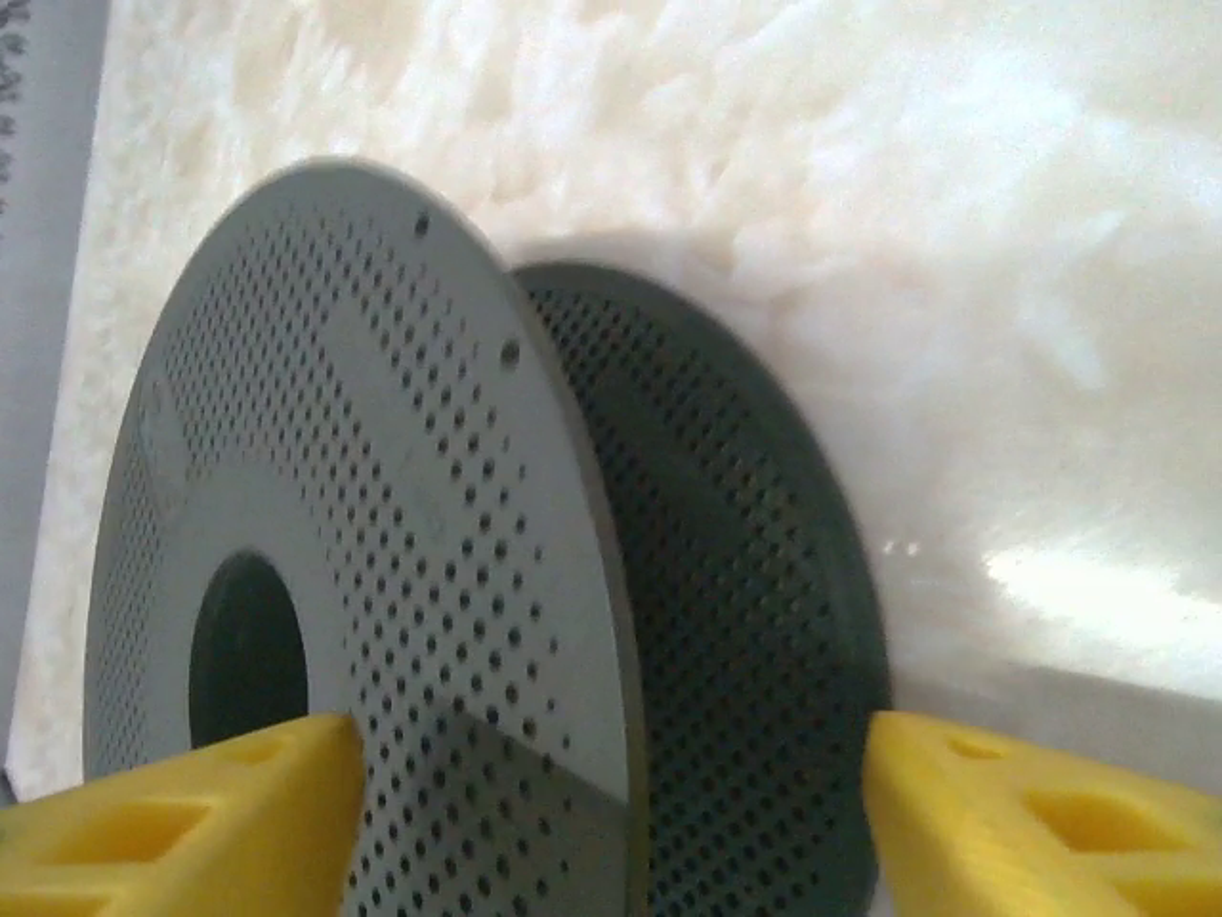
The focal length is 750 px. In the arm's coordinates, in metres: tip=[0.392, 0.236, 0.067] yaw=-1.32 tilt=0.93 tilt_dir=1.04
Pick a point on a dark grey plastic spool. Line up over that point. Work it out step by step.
Dark grey plastic spool: pixel (749, 581)
Where the gripper would land: (616, 750)
Error right in the image ≈ -0.012 m (measured parallel to the ground, though from here the point appears right of the landing spot)
Error up in the image ≈ 0.021 m
Image right, in the arm's axes = (cos(yaw), sin(yaw)) = (cos(-1.32), sin(-1.32)) = (0.248, -0.969)
Image up, in the arm's axes = (-sin(yaw), cos(yaw)) = (0.969, 0.248)
Move = error right × image right + error up × image up = -0.012 × (0.248, -0.969) + 0.021 × (0.969, 0.248) = (0.017, 0.017) m
Target = tip + move = (0.392, 0.236) + (0.017, 0.017) = (0.409, 0.253) m
Length of the move = √(0.017² + 0.017²) = 0.024 m
Lined up already (within 0.02 m)? 0.024 ≥ 0.02, so no
